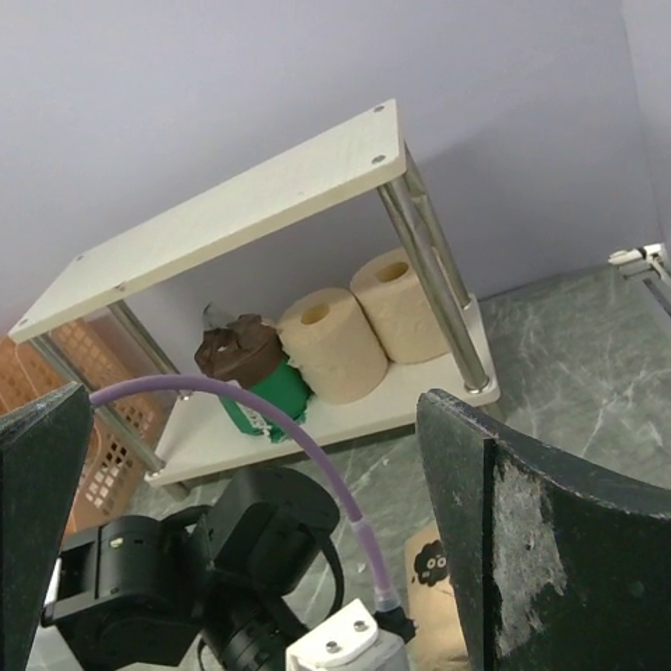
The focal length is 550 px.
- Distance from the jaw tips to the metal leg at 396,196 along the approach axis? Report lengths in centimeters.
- about 32.3 centimeters
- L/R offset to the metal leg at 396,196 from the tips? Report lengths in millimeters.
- right: 110 millimeters
